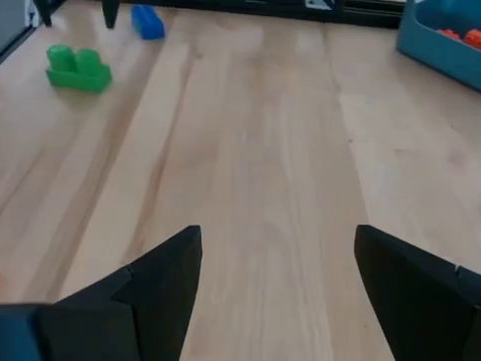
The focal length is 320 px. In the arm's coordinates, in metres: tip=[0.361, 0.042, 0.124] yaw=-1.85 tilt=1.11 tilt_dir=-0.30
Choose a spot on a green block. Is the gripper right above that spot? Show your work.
Green block: at (77, 71)
Spot straight below the gripper: (256, 351)
Offset right in the image ≈ -0.197 m
Offset up in the image ≈ 0.273 m
Image right, in the arm's axes = (cos(yaw), sin(yaw)) = (cos(-1.85), sin(-1.85)) = (-0.276, -0.961)
Image up, in the arm's axes = (-sin(yaw), cos(yaw)) = (0.961, -0.276)
Move = offset right × image right + offset up × image up = -0.197 × (-0.276, -0.961) + 0.273 × (0.961, -0.276) = (0.317, 0.114) m
Target = tip + move = (0.361, 0.042) + (0.317, 0.114) = (0.678, 0.156) m
Length of the move = √(0.317² + 0.114²) = 0.337 m
Lined up (within 0.02 m)? 0.337 ≥ 0.02, so no
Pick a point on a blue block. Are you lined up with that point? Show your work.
Blue block: at (146, 21)
Spot straight below the gripper: (256, 351)
Offset right in the image ≈ -0.148 m
Offset up in the image ≈ 0.406 m
Image right, in the arm's axes = (cos(yaw), sin(yaw)) = (cos(-1.85), sin(-1.85)) = (-0.276, -0.961)
Image up, in the arm's axes = (-sin(yaw), cos(yaw)) = (0.961, -0.276)
Move = offset right × image right + offset up × image up = -0.148 × (-0.276, -0.961) + 0.406 × (0.961, -0.276) = (0.431, 0.030) m
Target = tip + move = (0.361, 0.042) + (0.431, 0.030) = (0.792, 0.072) m
Length of the move = √(0.431² + 0.030²) = 0.432 m
Lined up (within 0.02 m)? 0.432 ≥ 0.02, so no
